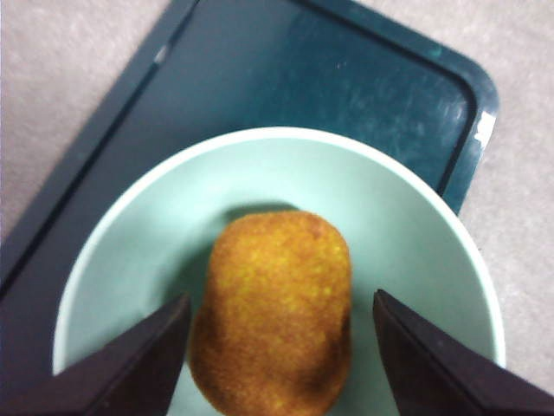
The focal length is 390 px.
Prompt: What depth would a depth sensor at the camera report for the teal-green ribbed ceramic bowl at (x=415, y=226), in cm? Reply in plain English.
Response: About 12.7 centimetres from the camera.

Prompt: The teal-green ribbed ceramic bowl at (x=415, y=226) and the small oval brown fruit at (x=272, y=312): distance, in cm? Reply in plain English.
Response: I get 5.3 centimetres.

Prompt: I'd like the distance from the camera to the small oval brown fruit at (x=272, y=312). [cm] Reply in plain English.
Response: It's about 11.5 centimetres away.

